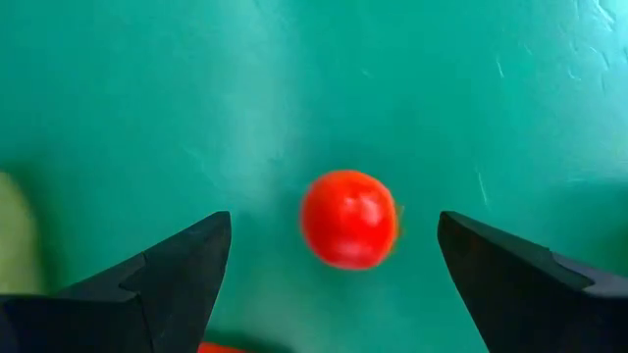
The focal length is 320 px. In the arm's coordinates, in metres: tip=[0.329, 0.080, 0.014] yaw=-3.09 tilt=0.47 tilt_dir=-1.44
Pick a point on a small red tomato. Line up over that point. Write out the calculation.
Small red tomato: pixel (349, 218)
Where the gripper would land: (343, 228)
Gap right in the picture ~ 0.001 m
Gap up in the picture ~ 0.004 m
Picture right, in the arm's axes = (cos(yaw), sin(yaw)) = (cos(-3.09), sin(-3.09)) = (-0.999, -0.052)
Picture up, in the arm's axes = (-sin(yaw), cos(yaw)) = (0.052, -0.999)
Move = gap right * picture right + gap up * picture up = 0.001 * (-0.999, -0.052) + 0.004 * (0.052, -0.999) = (-0.001, -0.004) m
Goal = tip + move = (0.329, 0.080) + (-0.001, -0.004) = (0.328, 0.076) m
Distance to move = sqrt((-0.001)**2 + (-0.004)**2) = 0.004 m
Lined up to begin with (within 0.02 m)? 0.004 < 0.02, so yes
